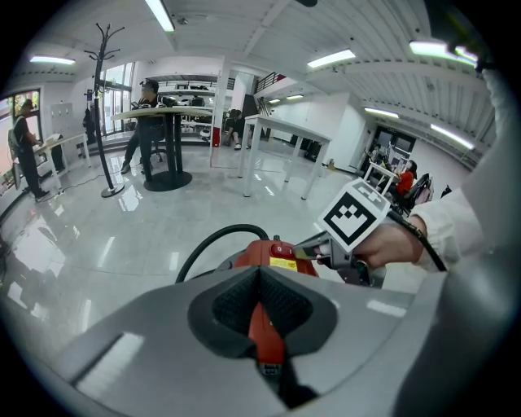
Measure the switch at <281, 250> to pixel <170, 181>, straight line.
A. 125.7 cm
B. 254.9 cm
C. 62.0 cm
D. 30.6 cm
A.
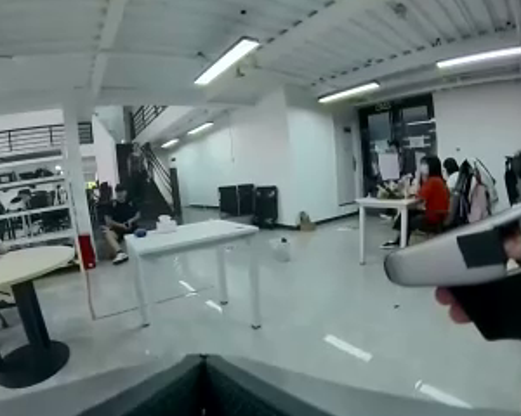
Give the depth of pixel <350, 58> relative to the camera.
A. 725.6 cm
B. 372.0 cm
B.
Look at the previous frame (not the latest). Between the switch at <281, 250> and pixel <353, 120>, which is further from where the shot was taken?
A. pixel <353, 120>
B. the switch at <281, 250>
A.
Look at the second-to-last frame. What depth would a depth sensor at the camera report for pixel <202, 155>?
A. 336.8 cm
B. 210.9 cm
B.
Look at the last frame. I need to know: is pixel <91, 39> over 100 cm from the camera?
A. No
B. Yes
B.
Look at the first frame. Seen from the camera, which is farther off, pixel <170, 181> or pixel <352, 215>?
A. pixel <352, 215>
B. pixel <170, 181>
B.
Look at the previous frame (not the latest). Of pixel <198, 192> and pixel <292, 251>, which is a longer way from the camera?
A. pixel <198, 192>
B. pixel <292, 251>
A.
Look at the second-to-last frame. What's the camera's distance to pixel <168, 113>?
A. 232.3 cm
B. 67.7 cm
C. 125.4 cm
B.
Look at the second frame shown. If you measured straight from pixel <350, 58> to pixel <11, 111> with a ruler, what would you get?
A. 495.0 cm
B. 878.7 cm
A.
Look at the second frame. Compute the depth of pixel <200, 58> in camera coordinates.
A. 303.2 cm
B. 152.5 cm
A.
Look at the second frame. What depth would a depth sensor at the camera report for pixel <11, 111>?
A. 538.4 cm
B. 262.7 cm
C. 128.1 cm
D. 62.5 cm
B.
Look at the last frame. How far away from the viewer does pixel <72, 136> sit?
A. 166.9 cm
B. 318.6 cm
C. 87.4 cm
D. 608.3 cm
B.
